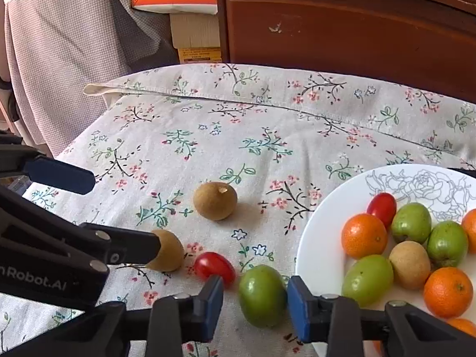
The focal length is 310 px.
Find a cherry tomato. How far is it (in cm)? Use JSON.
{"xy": [210, 263], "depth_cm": 18.2}
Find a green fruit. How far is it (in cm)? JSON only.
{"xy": [263, 299], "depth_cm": 15.9}
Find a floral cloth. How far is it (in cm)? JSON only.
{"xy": [284, 136], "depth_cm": 29.1}
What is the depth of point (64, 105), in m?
0.501
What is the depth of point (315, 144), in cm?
28.0
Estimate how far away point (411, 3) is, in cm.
23.2
